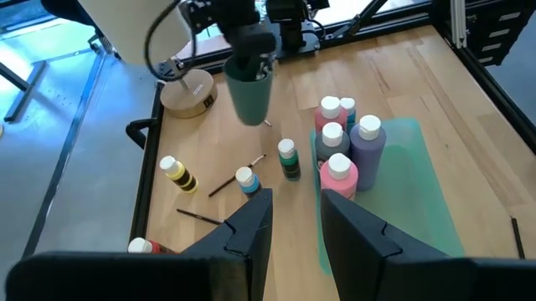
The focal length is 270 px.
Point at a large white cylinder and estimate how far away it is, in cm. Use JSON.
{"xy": [123, 17], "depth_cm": 44.3}
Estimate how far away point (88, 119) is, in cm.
205.9
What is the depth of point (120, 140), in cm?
187.2
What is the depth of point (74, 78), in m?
2.409
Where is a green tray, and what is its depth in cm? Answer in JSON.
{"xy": [404, 200], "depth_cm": 45.8}
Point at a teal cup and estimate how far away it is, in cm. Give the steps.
Location: (249, 91)
Edges: (229, 90), (270, 92)
Size in the image = √((270 − 229)² + (92 − 90)²) = 41 px
True size ≈ 6.9 cm
Distance from the camera = focal length × true size / size in the image = 270 × 6.9 / 41 = 45.4 cm
